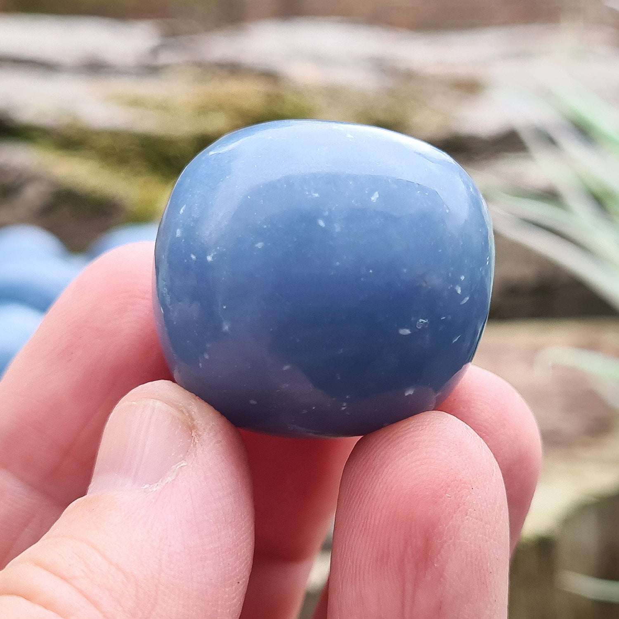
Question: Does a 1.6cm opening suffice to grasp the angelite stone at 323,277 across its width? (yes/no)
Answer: no

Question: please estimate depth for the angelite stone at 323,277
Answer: 9.5cm.

